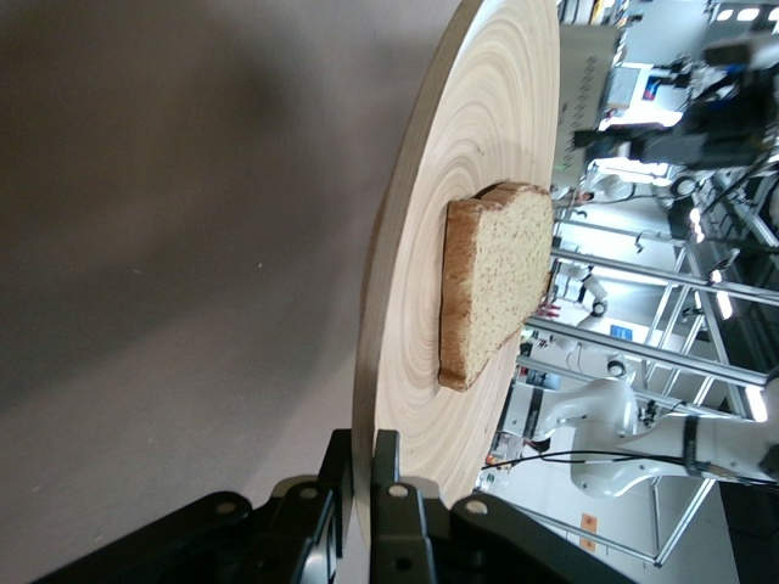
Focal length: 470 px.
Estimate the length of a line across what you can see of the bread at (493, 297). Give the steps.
Physical size: about 11.0 cm
Opposite edges: (489, 358), (501, 184)
Size in the image = sqrt((501 - 489)^2 + (358 - 184)^2) = 174 px
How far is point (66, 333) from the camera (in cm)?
18.5
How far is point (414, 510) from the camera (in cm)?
11.2
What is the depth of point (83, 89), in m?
0.169
